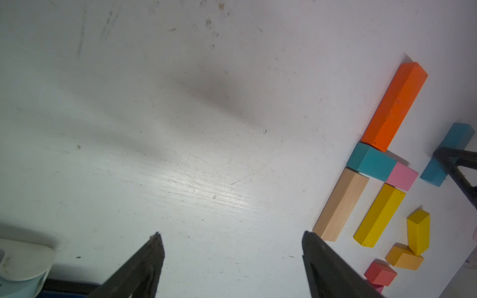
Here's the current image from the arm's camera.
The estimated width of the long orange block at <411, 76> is 0.031 meters.
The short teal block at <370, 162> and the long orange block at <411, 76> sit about 0.093 meters from each other.
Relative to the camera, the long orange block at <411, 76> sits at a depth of 0.175 meters.
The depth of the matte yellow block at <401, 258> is 0.296 meters.
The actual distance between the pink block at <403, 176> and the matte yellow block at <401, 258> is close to 0.179 meters.
